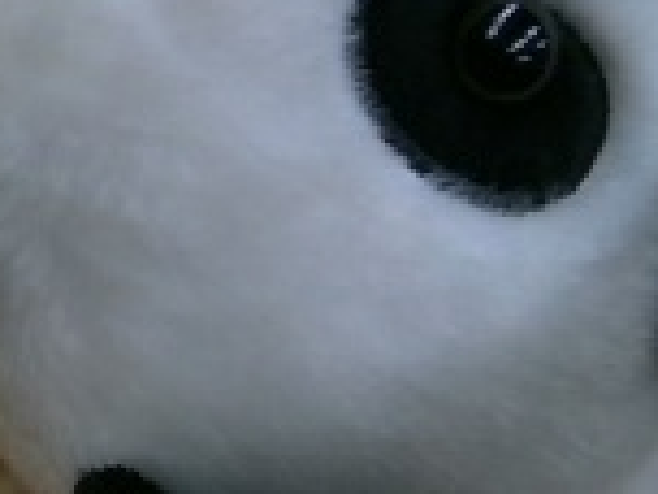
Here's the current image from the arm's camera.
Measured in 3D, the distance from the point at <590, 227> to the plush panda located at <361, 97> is 24 millimetres.
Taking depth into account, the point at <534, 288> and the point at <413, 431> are 18 millimetres apart.
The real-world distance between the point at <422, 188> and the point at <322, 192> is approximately 10 millimetres.
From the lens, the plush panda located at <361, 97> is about 91 millimetres away.
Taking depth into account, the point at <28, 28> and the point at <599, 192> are 61 millimetres apart.
